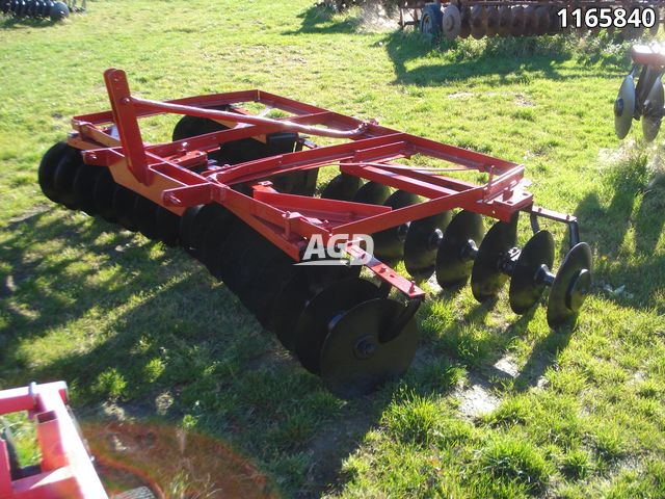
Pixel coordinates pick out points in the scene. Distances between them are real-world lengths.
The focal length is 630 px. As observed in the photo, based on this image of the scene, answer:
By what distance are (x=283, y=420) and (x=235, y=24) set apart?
1348 cm

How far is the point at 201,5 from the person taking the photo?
18.1m

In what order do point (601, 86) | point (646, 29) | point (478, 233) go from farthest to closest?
point (646, 29) → point (601, 86) → point (478, 233)

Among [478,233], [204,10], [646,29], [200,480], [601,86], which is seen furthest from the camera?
[204,10]

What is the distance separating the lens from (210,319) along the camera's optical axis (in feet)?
10.8

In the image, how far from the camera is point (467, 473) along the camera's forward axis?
2334mm

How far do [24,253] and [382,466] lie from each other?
2854 millimetres

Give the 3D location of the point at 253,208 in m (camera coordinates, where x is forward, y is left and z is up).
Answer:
(2.78, 0.35, 0.18)

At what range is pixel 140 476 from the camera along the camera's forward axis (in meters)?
2.30

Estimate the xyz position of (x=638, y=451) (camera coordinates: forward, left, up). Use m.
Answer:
(2.48, -1.21, -0.80)

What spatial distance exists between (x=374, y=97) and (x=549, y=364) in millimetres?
5253

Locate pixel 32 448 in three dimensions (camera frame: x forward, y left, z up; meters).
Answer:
(2.17, 1.04, -0.69)

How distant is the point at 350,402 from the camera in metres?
2.70

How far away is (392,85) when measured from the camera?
825 centimetres

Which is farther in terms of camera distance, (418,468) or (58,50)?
(58,50)

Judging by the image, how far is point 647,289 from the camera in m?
3.58

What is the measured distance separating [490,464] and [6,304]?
2682 millimetres

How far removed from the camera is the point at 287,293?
284cm

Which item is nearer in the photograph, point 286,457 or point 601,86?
point 286,457

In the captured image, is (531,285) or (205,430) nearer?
(205,430)

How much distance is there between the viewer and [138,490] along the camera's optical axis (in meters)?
1.96

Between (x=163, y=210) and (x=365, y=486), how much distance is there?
7.03ft

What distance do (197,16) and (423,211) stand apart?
15.0 metres
